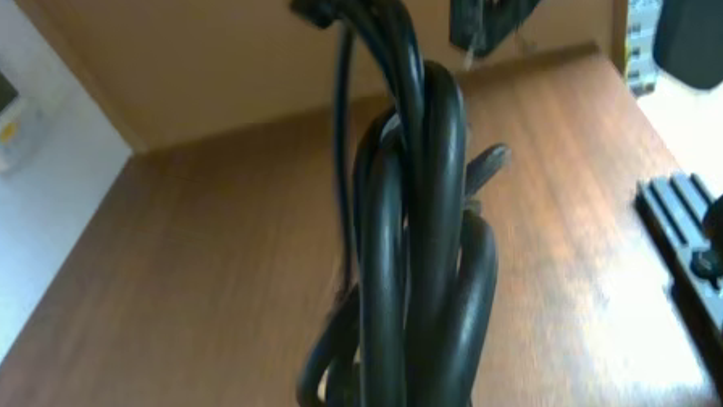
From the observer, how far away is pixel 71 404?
567 mm

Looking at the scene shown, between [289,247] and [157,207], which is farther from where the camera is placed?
[157,207]

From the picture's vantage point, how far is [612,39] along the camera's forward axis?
2.517ft

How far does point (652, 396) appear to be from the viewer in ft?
1.238

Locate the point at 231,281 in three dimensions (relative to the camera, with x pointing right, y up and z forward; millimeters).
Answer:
(-151, -92, 631)

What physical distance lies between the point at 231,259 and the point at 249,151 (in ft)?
0.795

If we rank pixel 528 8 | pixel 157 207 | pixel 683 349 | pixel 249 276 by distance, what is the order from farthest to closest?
pixel 157 207 → pixel 249 276 → pixel 683 349 → pixel 528 8

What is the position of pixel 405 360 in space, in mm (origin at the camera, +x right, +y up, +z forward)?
(7, -24, 79)

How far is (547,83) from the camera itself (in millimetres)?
731

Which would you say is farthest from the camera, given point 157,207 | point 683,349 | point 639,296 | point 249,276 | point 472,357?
point 157,207

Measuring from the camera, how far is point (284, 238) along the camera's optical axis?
0.658m

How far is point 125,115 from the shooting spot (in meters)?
0.920

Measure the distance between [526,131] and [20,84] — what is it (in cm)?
68.7

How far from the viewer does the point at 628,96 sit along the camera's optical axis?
652 mm

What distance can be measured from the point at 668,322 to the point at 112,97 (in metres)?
0.866

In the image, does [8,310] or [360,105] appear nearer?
[8,310]

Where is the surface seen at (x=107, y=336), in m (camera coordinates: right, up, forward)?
(-0.291, -0.154, 0.628)

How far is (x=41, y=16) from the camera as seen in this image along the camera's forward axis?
805mm

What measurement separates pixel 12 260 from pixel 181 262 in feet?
0.695

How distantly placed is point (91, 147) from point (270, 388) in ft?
1.868

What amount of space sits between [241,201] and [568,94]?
0.476 meters

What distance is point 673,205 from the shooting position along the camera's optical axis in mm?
477

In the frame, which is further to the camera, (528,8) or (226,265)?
(226,265)
